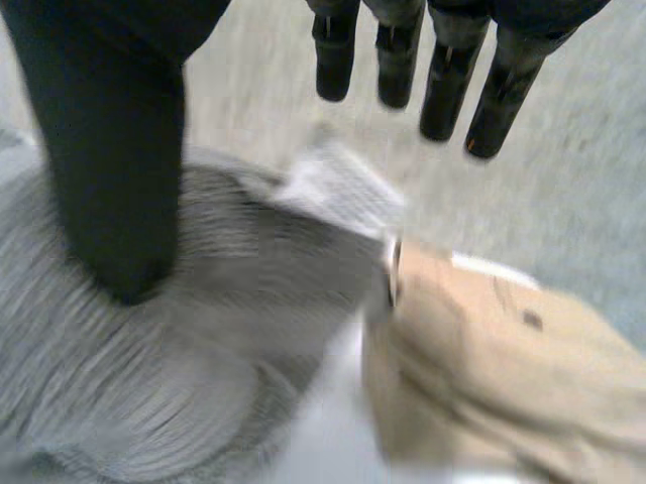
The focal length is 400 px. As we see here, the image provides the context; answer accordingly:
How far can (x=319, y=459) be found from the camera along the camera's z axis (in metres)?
0.23

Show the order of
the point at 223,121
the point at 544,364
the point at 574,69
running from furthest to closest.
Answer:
the point at 223,121
the point at 574,69
the point at 544,364

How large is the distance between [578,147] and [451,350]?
1.609 ft

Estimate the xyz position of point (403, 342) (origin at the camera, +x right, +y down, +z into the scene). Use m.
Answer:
(0.049, 0.061, 0.234)

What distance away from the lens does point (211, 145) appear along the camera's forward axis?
0.69 meters

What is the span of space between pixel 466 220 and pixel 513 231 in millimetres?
73

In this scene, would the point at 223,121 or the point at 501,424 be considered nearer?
the point at 501,424

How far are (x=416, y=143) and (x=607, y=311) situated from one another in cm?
40.5

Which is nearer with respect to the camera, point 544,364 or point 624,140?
point 544,364

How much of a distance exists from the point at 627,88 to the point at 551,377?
505 mm

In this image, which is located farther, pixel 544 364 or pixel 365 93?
pixel 365 93

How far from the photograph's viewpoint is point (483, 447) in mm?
229

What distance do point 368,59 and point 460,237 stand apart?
0.31 m

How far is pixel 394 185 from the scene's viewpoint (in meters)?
0.64

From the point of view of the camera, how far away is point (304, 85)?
0.62 metres

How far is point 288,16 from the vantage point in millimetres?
596

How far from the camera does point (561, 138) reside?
567mm

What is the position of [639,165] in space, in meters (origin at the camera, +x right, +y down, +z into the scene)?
(0.452, -0.103, 0.556)

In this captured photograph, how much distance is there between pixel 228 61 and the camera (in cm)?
63.7

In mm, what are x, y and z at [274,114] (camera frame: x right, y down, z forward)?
(-74, -203, 647)

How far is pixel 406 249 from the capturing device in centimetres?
35.3

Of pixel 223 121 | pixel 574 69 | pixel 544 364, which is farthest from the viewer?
pixel 223 121

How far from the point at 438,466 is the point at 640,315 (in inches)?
22.90
